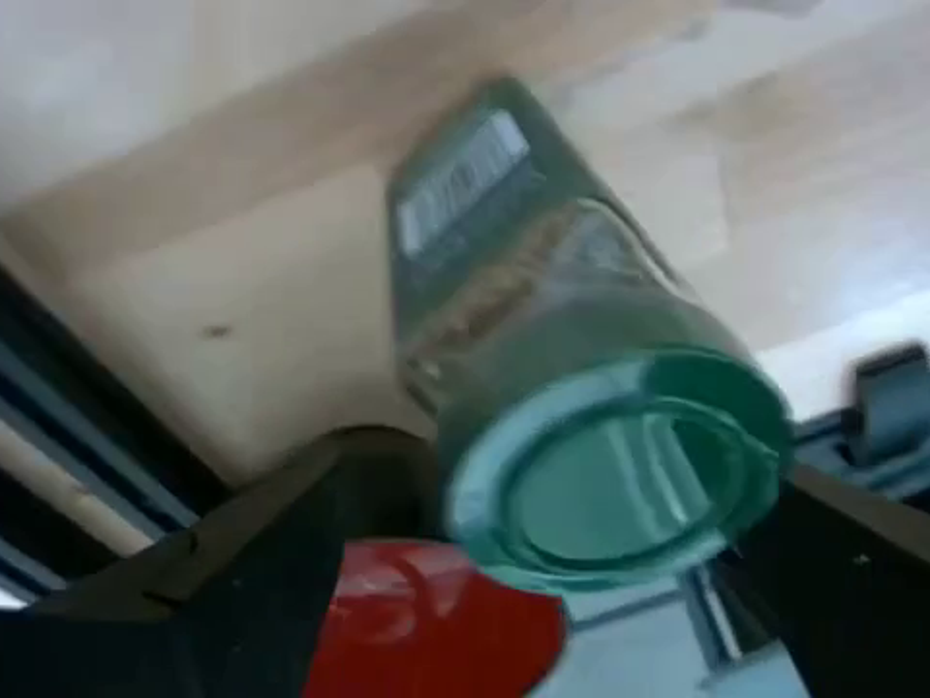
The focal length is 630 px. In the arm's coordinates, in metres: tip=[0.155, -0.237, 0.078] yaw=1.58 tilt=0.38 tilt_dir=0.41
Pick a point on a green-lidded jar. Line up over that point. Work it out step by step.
Green-lidded jar: pixel (576, 415)
Spot straight below the gripper: (464, 233)
Gap right in the image ≈ -0.003 m
Gap up in the image ≈ 0.036 m, after correcting for the viewing angle (in raw pixels, the point is below the landing spot)
Image right, in the arm's axes = (cos(yaw), sin(yaw)) = (cos(1.58), sin(1.58)) = (-0.009, 1.000)
Image up, in the arm's axes = (-sin(yaw), cos(yaw)) = (-1.000, -0.009)
Move = gap right × image right + gap up × image up = -0.003 × (-0.009, 1.000) + 0.036 × (-1.000, -0.009) = (-0.036, -0.003) m
New position = tip + move = (0.155, -0.237) + (-0.036, -0.003) = (0.119, -0.240) m
Length of the move = √((-0.036)² + (-0.003)²) = 0.036 m
Lined up before the move (within 0.02 m)? 0.036 ≥ 0.02, so no
